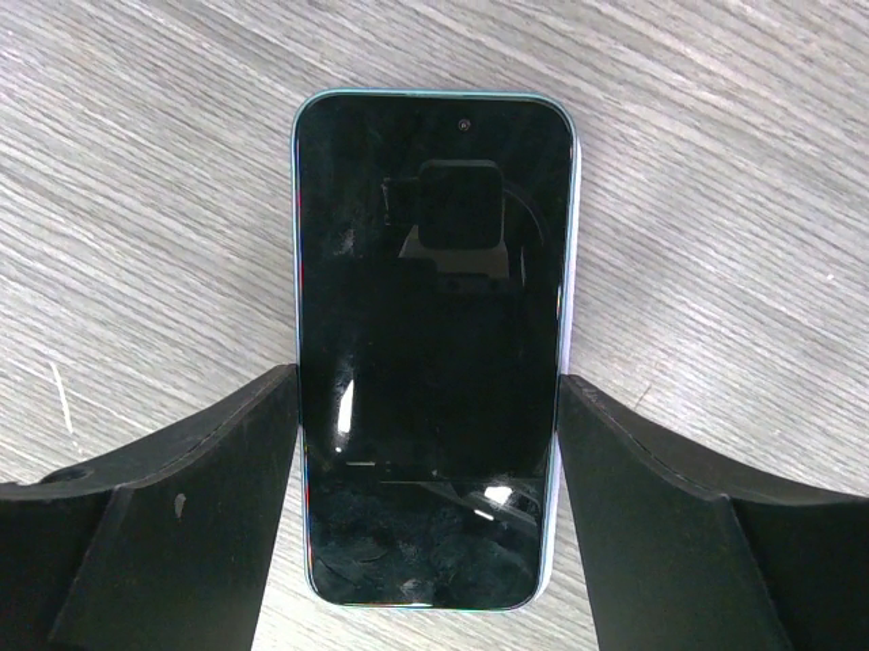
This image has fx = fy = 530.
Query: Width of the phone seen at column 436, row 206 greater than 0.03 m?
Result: yes
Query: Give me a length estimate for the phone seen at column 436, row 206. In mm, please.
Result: ~152 mm
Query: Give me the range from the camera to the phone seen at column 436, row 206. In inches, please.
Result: ~5.5 in
